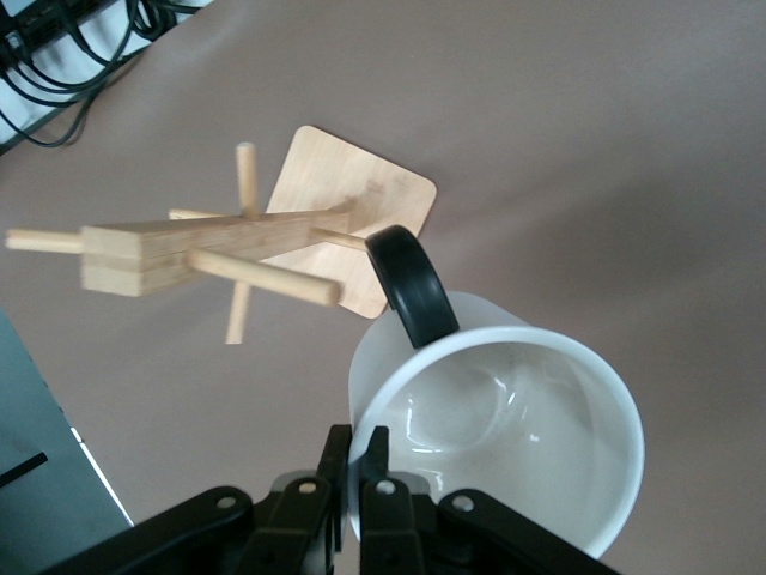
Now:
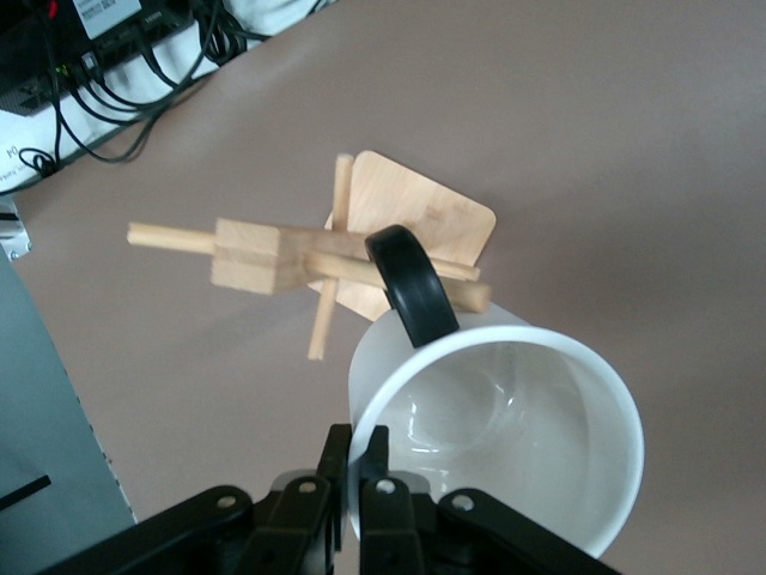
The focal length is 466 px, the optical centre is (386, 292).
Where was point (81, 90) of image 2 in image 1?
[11, 72]
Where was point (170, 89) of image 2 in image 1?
[102, 67]
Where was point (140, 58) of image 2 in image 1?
[68, 35]
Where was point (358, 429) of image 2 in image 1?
moved
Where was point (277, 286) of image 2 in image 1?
[147, 288]
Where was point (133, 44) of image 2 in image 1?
[59, 21]
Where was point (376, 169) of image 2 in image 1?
[315, 144]
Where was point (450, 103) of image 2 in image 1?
[386, 73]
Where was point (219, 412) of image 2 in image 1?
[182, 390]
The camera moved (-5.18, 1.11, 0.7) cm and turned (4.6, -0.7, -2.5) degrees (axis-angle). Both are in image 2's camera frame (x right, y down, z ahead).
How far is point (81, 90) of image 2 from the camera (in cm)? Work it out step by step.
In image 1: (11, 72)
Lens distortion: small
Corrected for the turn = (11, 72) rotated by (-4.6, 0.7, 2.5) degrees = (42, 103)
Shift in x = 42 - 81 = -39 px
Pixels from centre = 42 - 386 = -344 px
Depth = (focal length * move right - pixels from centre * move ahead) / shift = (466 * (-5.18) - (-344) * 0.7) / (-39) = (-2413.88 - (-240.8)) / (-39) = -2173.08 / (-39) = 55.7 cm
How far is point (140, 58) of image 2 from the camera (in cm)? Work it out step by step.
In image 1: (68, 35)
Lens distortion: small
Corrected for the turn = (68, 35) rotated by (-4.6, 0.7, 2.5) degrees = (99, 71)
Shift in x = 99 - 140 = -41 px
Pixels from centre = 99 - 386 = -287 px
Depth = (focal length * move right - pixels from centre * move ahead) / shift = (466 * (-5.18) - (-287) * 0.7) / (-41) = (-2413.88 - (-200.9)) / (-41) = -2212.98 / (-41) = 54.0 cm
